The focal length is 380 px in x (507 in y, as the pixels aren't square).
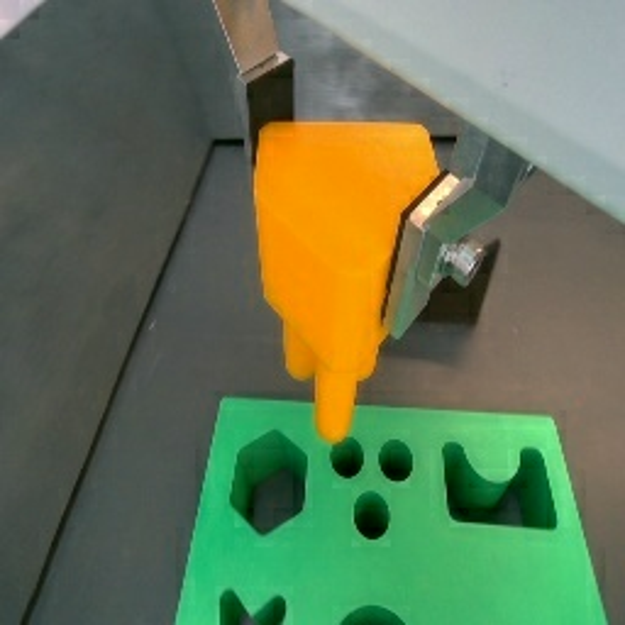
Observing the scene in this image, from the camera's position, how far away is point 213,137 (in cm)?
53.5

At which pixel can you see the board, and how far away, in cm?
(489, 562), 21.3 cm

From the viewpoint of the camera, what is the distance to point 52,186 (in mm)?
357

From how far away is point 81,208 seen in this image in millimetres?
371

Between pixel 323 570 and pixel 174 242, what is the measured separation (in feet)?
1.086

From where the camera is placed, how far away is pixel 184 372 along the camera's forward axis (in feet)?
1.173

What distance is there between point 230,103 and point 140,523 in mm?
414

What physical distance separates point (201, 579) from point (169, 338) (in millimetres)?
199

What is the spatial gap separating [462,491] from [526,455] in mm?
45

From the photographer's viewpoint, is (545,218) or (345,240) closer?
(345,240)

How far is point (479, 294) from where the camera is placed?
0.331 metres

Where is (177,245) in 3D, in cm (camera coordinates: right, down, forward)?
(-15.0, -6.1, 44.6)

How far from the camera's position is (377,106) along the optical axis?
49.7cm

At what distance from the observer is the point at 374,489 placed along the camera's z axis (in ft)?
0.784

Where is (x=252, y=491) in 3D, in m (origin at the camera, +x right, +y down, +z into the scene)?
(-0.040, 0.102, 0.292)

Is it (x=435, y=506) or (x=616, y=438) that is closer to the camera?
(x=435, y=506)

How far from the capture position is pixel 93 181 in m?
0.388

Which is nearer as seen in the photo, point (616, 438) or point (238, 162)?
point (616, 438)
